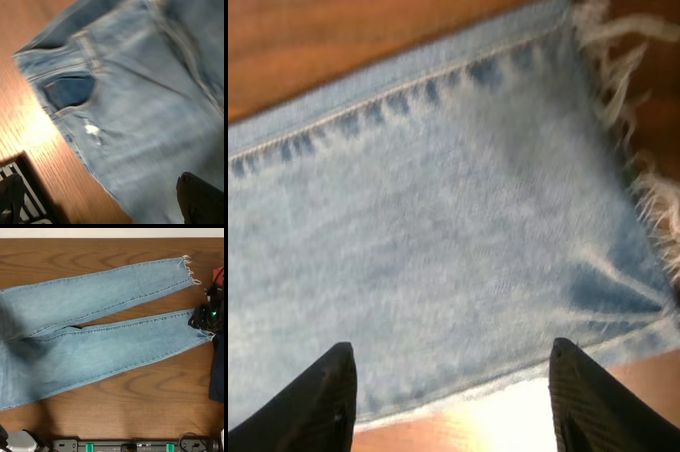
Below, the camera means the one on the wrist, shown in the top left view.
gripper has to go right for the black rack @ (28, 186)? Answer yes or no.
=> no
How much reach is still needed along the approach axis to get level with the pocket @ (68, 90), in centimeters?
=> 20 cm in the pointing direction.
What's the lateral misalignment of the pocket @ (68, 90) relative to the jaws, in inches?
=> Something like 2 in left.
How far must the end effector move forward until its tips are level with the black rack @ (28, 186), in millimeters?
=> 163 mm or so.
